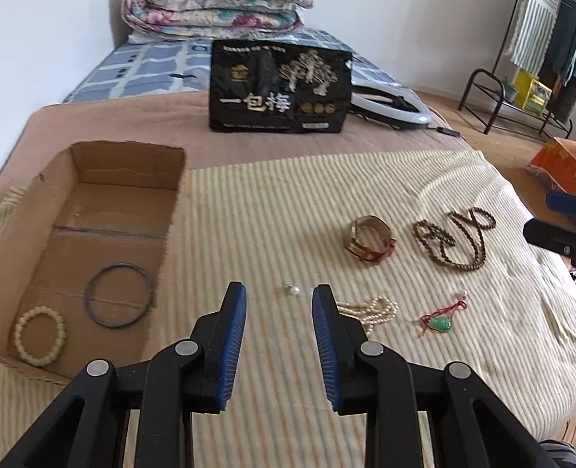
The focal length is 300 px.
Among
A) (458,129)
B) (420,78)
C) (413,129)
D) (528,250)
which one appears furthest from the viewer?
(420,78)

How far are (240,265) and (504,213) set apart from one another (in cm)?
46.9

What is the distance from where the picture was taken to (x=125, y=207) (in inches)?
12.08

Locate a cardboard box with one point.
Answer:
(12, 245)

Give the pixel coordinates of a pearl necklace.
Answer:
[374,313]

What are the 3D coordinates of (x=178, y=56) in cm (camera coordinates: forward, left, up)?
(75.4, 33.8, 54.6)

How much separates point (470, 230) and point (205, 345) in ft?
1.398

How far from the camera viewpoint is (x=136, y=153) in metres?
0.303

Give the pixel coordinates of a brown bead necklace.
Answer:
(451,238)

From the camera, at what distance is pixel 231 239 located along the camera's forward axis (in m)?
0.313

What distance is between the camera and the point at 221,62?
1.266 ft

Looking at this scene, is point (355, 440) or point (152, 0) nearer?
point (355, 440)

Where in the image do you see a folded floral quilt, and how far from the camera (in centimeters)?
(214, 0), 83.2 centimeters

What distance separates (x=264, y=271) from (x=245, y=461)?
0.595 feet

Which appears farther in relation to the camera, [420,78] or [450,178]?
[420,78]

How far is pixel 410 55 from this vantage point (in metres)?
1.631

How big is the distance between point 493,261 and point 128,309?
1.500 ft

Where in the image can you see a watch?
(369, 241)

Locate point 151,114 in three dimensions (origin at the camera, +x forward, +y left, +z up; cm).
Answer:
(46.8, 24.8, 21.6)

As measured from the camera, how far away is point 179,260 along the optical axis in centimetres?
28.5

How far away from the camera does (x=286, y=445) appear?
190mm

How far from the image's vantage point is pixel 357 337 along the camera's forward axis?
86 mm

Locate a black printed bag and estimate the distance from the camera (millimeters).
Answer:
(278, 89), 432 millimeters
